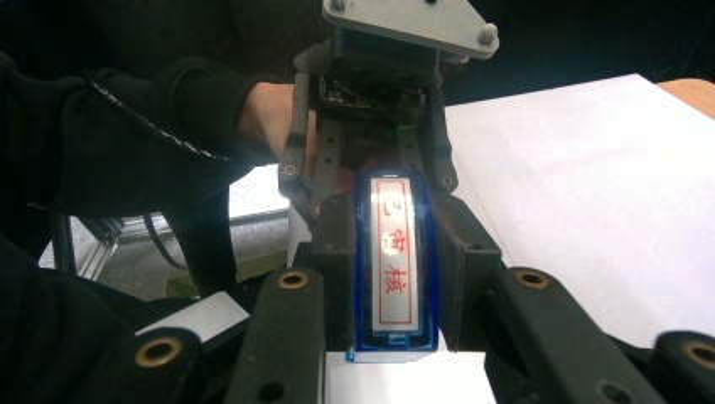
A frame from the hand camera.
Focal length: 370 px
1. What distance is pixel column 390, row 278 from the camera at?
8.4 centimetres
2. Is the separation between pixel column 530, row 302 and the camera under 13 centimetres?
yes
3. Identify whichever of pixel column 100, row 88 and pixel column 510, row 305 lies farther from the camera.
pixel column 100, row 88
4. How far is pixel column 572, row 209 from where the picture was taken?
35.1 centimetres
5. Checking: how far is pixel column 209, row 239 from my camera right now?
46.9 centimetres
